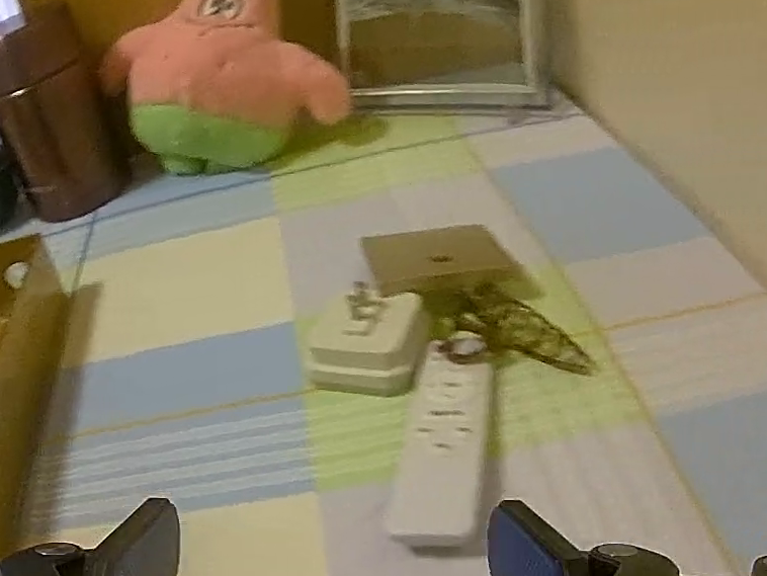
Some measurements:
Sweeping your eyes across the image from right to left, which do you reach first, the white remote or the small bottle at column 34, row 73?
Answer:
the white remote
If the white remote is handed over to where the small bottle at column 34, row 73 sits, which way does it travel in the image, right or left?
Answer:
left
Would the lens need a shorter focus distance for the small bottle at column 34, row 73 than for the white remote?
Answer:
no
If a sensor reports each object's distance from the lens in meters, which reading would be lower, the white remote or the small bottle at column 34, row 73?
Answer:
the white remote
